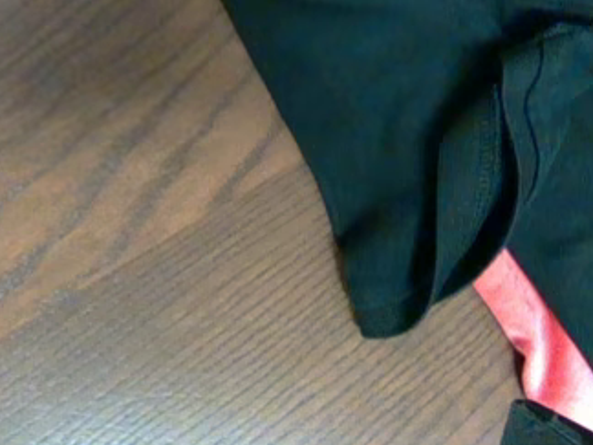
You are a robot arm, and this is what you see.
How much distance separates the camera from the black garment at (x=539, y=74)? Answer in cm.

Roughly 25.6 cm.

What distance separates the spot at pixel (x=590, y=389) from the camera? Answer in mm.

Looks like 272 mm.

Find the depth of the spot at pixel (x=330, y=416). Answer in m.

It's 0.250 m away.

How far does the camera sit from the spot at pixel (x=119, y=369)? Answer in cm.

Around 23.0 cm.

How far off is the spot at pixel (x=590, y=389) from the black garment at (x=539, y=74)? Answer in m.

Somewhere around 0.134 m.

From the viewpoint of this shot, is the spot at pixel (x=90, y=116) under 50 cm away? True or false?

true

